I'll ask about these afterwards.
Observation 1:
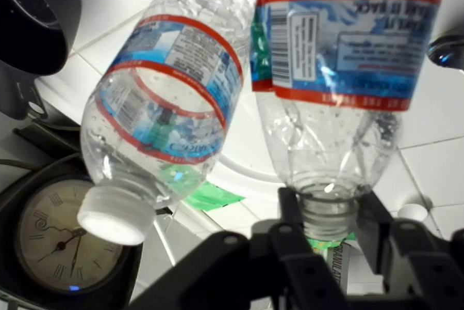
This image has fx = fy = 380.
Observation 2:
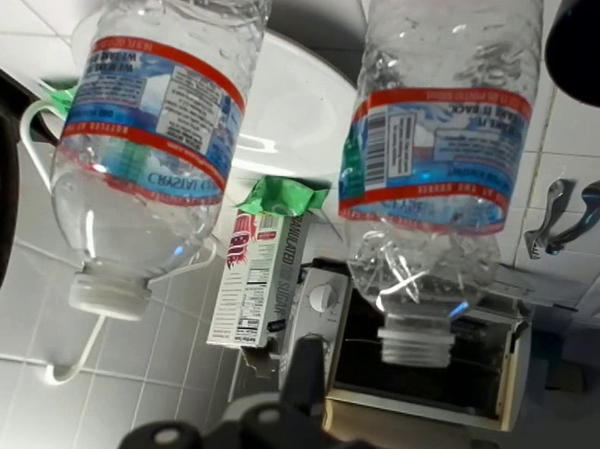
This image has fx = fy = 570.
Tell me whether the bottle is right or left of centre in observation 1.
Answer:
left
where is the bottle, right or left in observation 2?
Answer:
right
